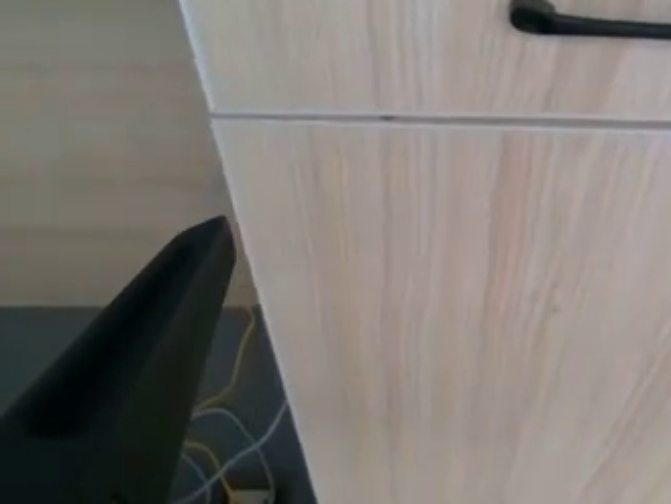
Depth to the drawer handle seen at x=643, y=31, please.
=> 32.4 cm.
Quick one: depth of the point at x=255, y=460?
=> 108.7 cm.
Estimate depth: the point at x=482, y=494.
=> 79.6 cm.
Need to know the nearer one: the point at x=327, y=268 or the point at x=9, y=358.
=> The point at x=327, y=268.
